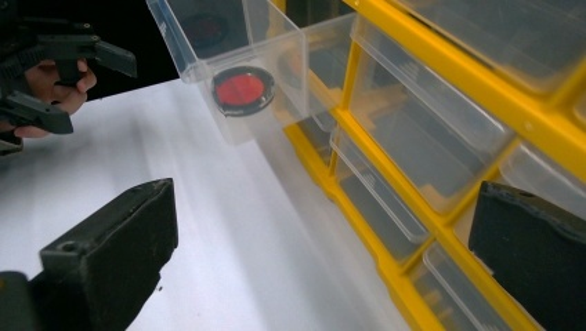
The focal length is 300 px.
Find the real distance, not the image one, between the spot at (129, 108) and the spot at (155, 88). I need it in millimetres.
~52 millimeters.

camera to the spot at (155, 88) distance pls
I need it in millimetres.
~464 millimeters.

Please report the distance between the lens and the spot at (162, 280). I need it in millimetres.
~285 millimeters.

